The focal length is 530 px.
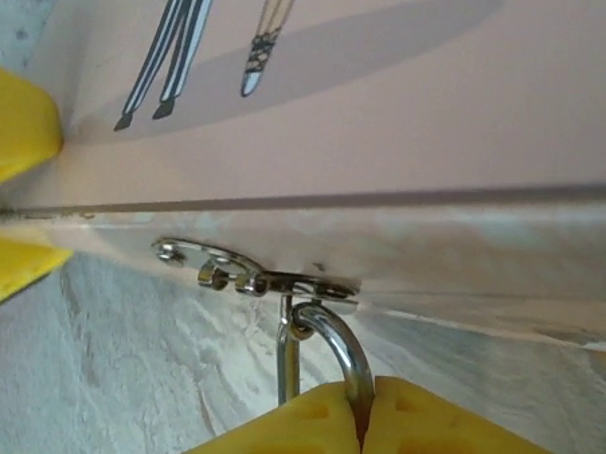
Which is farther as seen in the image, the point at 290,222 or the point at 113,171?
the point at 113,171

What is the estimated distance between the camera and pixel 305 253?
0.071 metres

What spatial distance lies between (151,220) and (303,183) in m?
0.032

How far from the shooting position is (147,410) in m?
0.213

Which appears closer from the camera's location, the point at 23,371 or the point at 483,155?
the point at 483,155

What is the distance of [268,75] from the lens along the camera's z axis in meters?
0.070

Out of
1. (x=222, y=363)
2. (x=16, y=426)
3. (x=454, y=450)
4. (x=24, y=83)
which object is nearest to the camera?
(x=454, y=450)

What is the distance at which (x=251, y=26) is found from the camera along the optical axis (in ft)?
0.256

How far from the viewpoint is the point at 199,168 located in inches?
2.99

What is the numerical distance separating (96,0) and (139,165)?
8.5cm

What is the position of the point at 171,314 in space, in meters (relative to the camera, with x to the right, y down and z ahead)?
(-0.054, 0.036, 0.225)

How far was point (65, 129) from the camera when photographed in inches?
5.06

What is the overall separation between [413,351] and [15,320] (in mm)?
295

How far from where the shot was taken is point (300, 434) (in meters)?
0.074

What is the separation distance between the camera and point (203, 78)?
3.30 inches

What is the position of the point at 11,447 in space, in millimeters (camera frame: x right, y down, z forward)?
(-148, 113, 286)

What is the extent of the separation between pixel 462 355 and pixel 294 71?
0.090 m

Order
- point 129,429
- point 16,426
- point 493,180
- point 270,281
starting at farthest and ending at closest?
point 16,426 → point 129,429 → point 270,281 → point 493,180

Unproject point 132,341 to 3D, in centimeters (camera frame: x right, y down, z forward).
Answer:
(-7.4, 5.0, 23.9)

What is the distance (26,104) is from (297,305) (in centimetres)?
7.3

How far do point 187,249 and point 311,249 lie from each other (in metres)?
0.023

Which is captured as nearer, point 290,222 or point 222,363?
point 290,222

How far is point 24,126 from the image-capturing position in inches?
4.49
